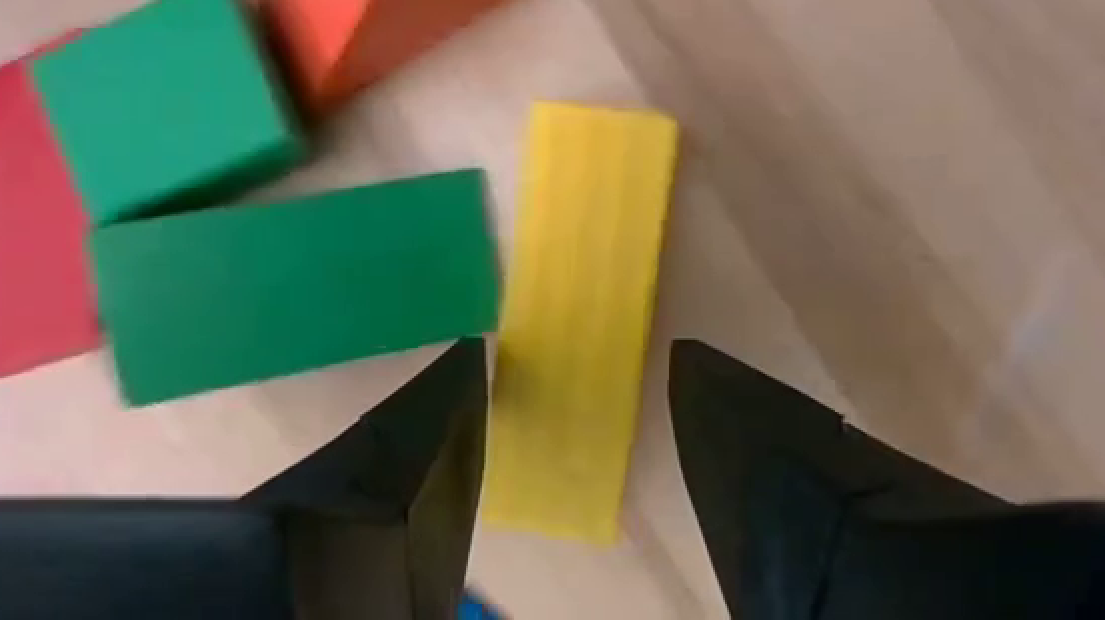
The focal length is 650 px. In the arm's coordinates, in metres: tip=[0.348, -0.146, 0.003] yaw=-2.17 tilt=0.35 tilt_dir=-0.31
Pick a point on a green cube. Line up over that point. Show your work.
Green cube: pixel (165, 91)
Spot straight below the gripper: (579, 377)
Gap right in the image ≈ -0.065 m
Gap up in the image ≈ 0.047 m
Image right, in the arm's axes = (cos(yaw), sin(yaw)) = (cos(-2.17), sin(-2.17)) = (-0.564, -0.826)
Image up, in the arm's axes = (-sin(yaw), cos(yaw)) = (0.826, -0.564)
Move = gap right × image right + gap up × image up = -0.065 × (-0.564, -0.826) + 0.047 × (0.826, -0.564) = (0.075, 0.027) m
Goal = tip + move = (0.348, -0.146) + (0.075, 0.027) = (0.423, -0.119) m
Length of the move = √(0.075² + 0.027²) = 0.080 m
Already lined up (within 0.02 m)? 0.080 ≥ 0.02, so no
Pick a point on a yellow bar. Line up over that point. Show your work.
Yellow bar: pixel (573, 309)
Spot straight below the gripper: (579, 377)
Gap right in the image ≈ -0.001 m
Gap up in the image ≈ 0.012 m
Image right, in the arm's axes = (cos(yaw), sin(yaw)) = (cos(-2.17), sin(-2.17)) = (-0.564, -0.826)
Image up, in the arm's axes = (-sin(yaw), cos(yaw)) = (0.826, -0.564)
Move = gap right × image right + gap up × image up = -0.001 × (-0.564, -0.826) + 0.012 × (0.826, -0.564) = (0.010, -0.006) m
Goal = tip + move = (0.348, -0.146) + (0.010, -0.006) = (0.358, -0.152) m
Length of the move = √(0.010² + (-0.006)²) = 0.012 m
Already lined up (within 0.02 m)? 0.012 < 0.02, so yes
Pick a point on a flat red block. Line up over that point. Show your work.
Flat red block: pixel (17, 243)
Spot straight below the gripper: (579, 377)
Gap right in the image ≈ -0.093 m
Gap up in the image ≈ 0.023 m
Image right, in the arm's axes = (cos(yaw), sin(yaw)) = (cos(-2.17), sin(-2.17)) = (-0.564, -0.826)
Image up, in the arm's axes = (-sin(yaw), cos(yaw)) = (0.826, -0.564)
Move = gap right × image right + gap up × image up = -0.093 × (-0.564, -0.826) + 0.023 × (0.826, -0.564) = (0.071, 0.064) m
Goal = tip + move = (0.348, -0.146) + (0.071, 0.064) = (0.419, -0.082) m
Length of the move = √(0.071² + 0.064²) = 0.096 m
Already lined up (within 0.02 m)? 0.096 ≥ 0.02, so no
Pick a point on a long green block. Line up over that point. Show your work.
Long green block: pixel (293, 281)
Spot straight below the gripper: (579, 377)
Gap right in the image ≈ -0.047 m
Gap up in the image ≈ 0.017 m
Image right, in the arm's axes = (cos(yaw), sin(yaw)) = (cos(-2.17), sin(-2.17)) = (-0.564, -0.826)
Image up, in the arm's axes = (-sin(yaw), cos(yaw)) = (0.826, -0.564)
Move = gap right × image right + gap up × image up = -0.047 × (-0.564, -0.826) + 0.017 × (0.826, -0.564) = (0.041, 0.029) m
Goal = tip + move = (0.348, -0.146) + (0.041, 0.029) = (0.389, -0.117) m
Length of the move = √(0.041² + 0.029²) = 0.050 m
Already lined up (within 0.02 m)? 0.050 ≥ 0.02, so no
